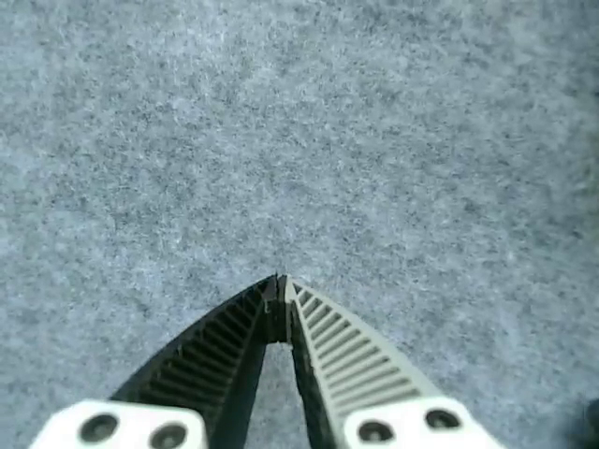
more distant of the spot at pixel (x=280, y=372) / the spot at pixel (x=166, y=365): spot at pixel (x=280, y=372)
estimated depth of the spot at pixel (x=377, y=251) (m): 0.127
the spot at pixel (x=271, y=412) depth from viewpoint (m): 0.125
